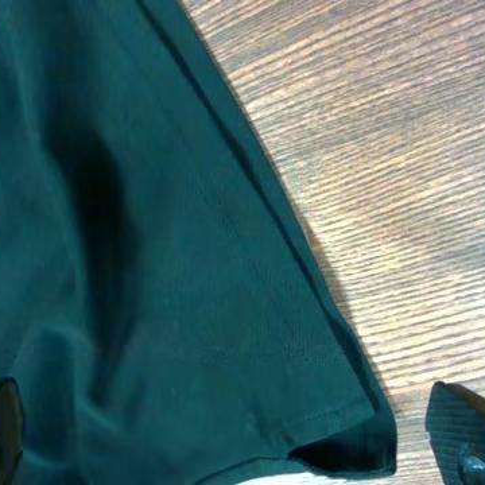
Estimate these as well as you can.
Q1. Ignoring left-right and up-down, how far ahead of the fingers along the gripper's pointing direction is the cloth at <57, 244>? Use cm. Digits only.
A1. 12.0

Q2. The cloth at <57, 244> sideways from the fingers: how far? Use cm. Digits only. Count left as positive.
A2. +8.7

